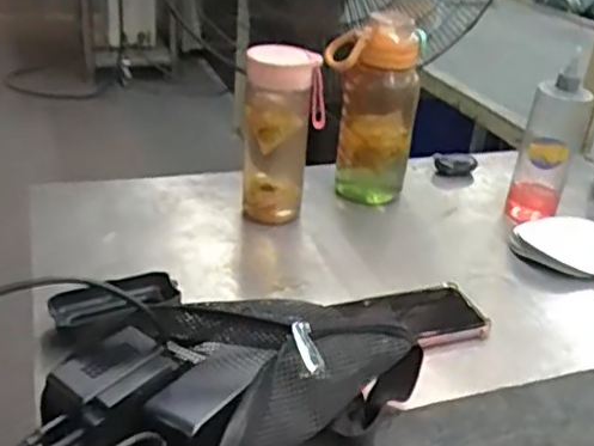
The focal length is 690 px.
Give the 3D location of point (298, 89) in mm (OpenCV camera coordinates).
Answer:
(1, -142, 737)

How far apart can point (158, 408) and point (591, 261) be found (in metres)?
0.54

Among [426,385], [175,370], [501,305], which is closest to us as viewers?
[175,370]

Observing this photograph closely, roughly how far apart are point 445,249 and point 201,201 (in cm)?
29.6

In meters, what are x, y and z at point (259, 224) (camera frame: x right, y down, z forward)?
(-0.043, 0.001, 0.806)

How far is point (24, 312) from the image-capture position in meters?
1.33

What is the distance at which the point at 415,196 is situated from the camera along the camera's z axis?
3.033 ft

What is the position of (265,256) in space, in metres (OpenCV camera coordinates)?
(-0.034, 0.037, 0.766)

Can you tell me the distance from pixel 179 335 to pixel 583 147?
83.2 cm

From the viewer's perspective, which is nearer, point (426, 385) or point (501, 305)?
point (426, 385)

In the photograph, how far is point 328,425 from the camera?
48.7cm

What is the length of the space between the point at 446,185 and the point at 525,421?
470 millimetres

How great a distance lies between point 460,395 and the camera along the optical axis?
0.57 metres

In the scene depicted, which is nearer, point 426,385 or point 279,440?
point 279,440

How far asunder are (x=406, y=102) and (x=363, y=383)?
43.3 cm

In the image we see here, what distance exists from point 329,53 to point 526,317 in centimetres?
38.4

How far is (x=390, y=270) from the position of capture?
0.75 meters

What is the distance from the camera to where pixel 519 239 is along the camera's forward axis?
0.80m

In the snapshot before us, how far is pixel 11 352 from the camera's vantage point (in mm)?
1432

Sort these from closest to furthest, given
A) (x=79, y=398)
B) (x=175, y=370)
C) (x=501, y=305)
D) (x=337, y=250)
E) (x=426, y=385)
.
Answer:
(x=79, y=398)
(x=175, y=370)
(x=426, y=385)
(x=501, y=305)
(x=337, y=250)

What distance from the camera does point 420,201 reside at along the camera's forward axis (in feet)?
2.99

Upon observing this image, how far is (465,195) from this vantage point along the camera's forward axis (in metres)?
0.95

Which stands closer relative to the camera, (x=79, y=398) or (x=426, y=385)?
(x=79, y=398)
